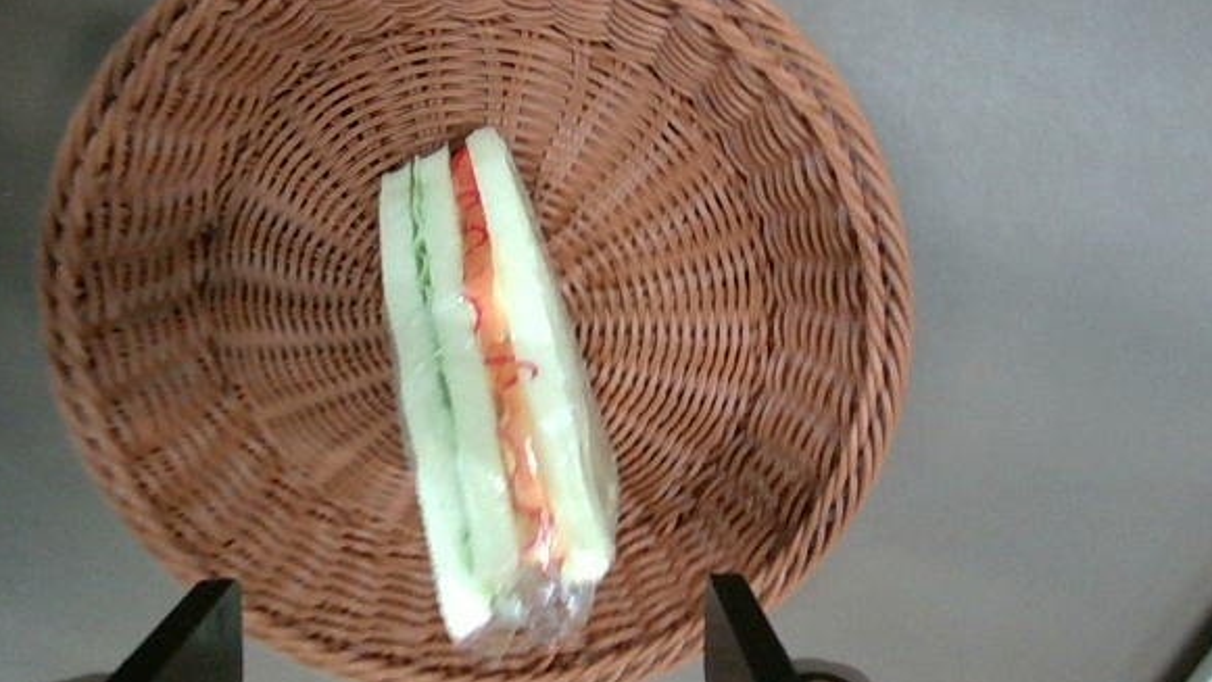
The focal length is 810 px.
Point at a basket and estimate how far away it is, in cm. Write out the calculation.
Position in the image: (749, 178)
Opposite edges: (129, 32), (822, 551)
Size in the image = √((822 − 129)² + (551 − 32)²) = 866 px
Physical size ≈ 28.5 cm
Depth = focal length × physical size ÷ size in the image = 810 × 28.5 ÷ 866 = 26.7 cm
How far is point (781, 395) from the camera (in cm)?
30.8
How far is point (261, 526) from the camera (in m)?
0.32
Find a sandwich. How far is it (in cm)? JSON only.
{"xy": [487, 409], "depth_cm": 22.9}
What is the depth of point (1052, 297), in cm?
32.2
